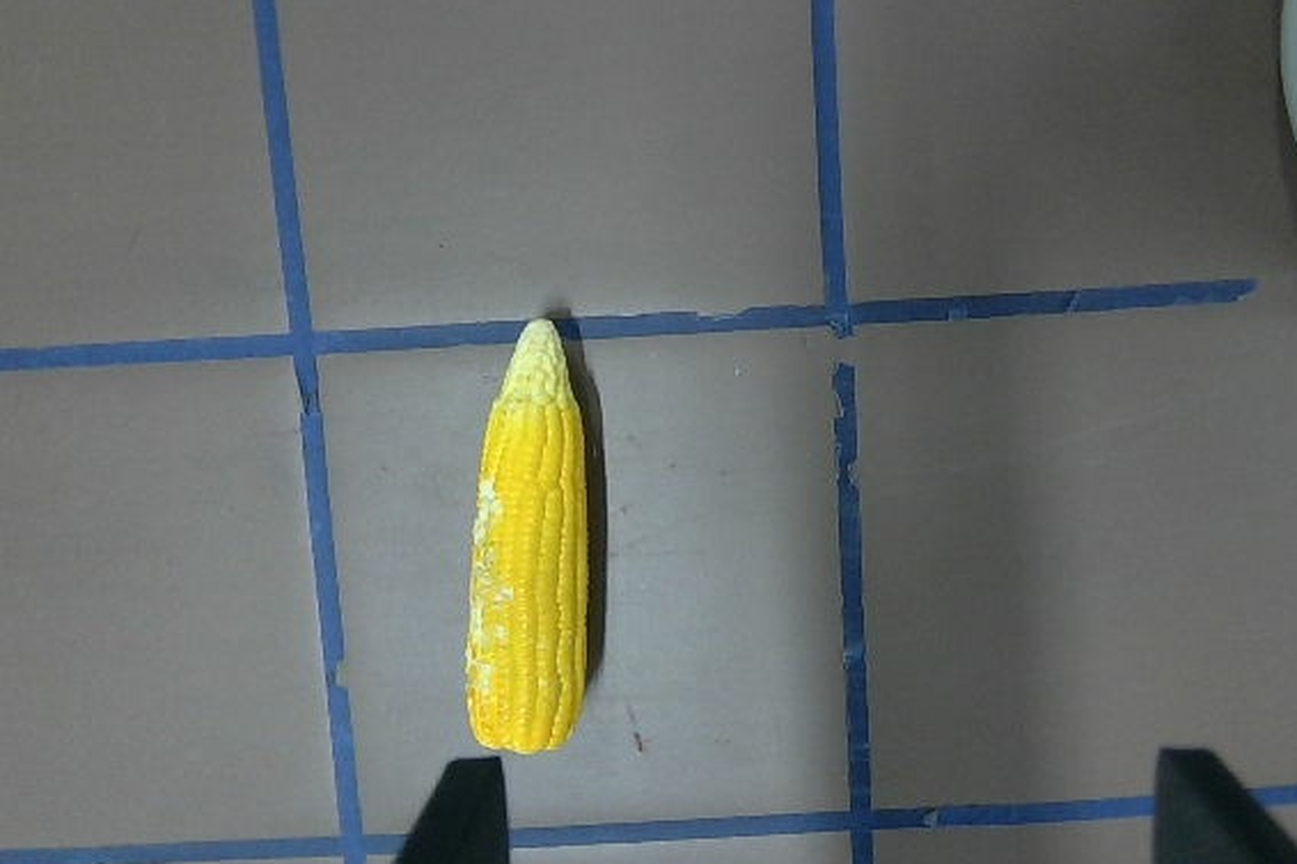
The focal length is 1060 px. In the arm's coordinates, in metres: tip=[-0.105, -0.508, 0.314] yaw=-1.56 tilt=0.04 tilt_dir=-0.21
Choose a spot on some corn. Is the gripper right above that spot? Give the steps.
Corn: pixel (528, 576)
Where the gripper would land: (767, 471)
Gap right in the image ≈ -0.101 m
Gap up in the image ≈ -0.036 m
Image right, in the arm's axes = (cos(yaw), sin(yaw)) = (cos(-1.56), sin(-1.56)) = (0.011, -1.000)
Image up, in the arm's axes = (-sin(yaw), cos(yaw)) = (1.000, 0.011)
Move = gap right × image right + gap up × image up = -0.101 × (0.011, -1.000) + (-0.036) × (1.000, 0.011) = (-0.037, 0.101) m
Goal = tip + move = (-0.105, -0.508) + (-0.037, 0.101) = (-0.142, -0.407) m
Length of the move = √((-0.037)² + 0.101²) = 0.108 m
Lined up (within 0.02 m)? 0.108 ≥ 0.02, so no
